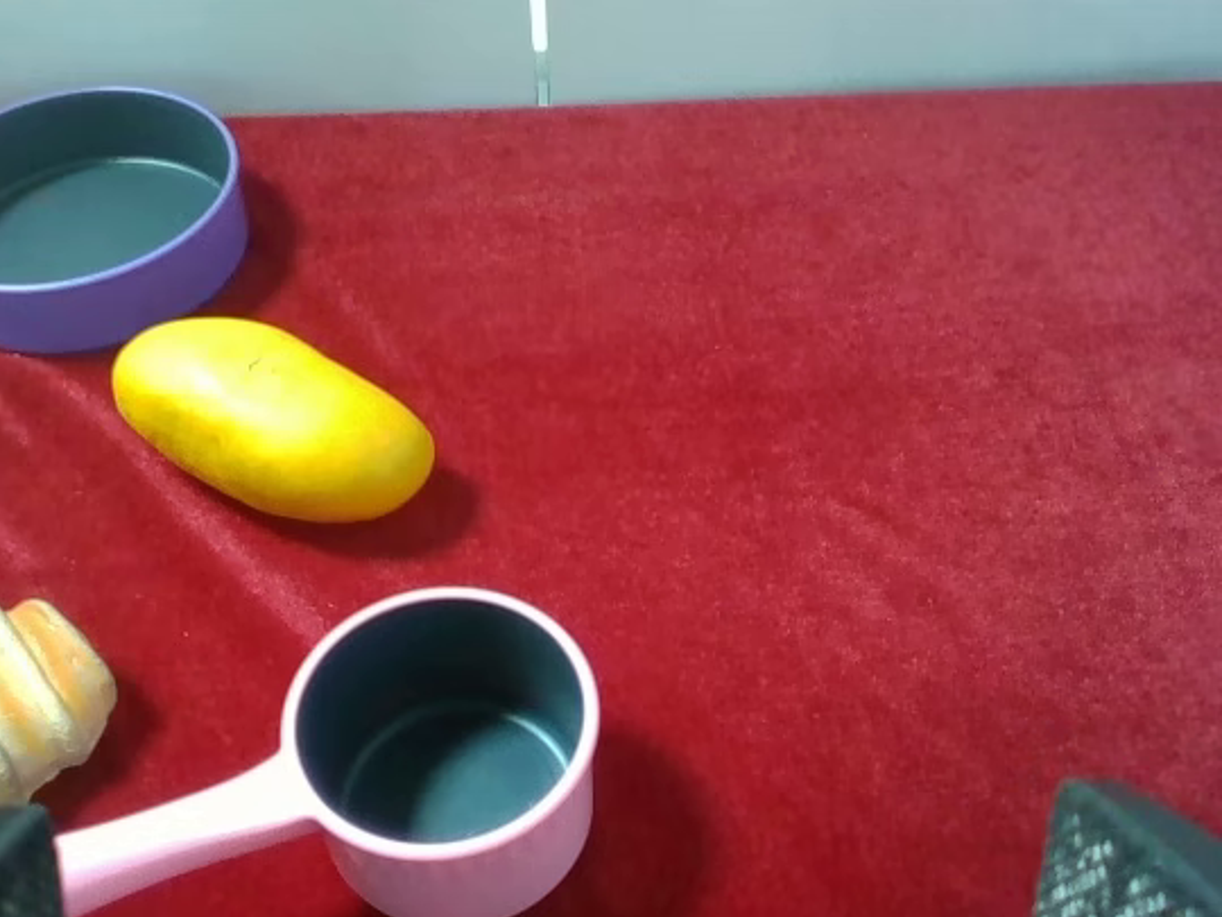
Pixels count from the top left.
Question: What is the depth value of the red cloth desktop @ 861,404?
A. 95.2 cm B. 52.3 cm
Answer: B

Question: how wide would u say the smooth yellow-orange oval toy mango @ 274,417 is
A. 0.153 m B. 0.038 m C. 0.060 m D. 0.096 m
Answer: C

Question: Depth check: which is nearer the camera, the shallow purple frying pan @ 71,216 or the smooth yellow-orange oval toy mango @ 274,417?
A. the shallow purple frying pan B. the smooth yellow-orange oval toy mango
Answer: B

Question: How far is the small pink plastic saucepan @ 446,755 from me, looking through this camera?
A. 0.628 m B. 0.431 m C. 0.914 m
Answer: B

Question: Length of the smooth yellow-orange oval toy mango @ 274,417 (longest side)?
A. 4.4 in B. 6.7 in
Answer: A

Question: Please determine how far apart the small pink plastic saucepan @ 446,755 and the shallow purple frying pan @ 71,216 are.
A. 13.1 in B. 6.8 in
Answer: A

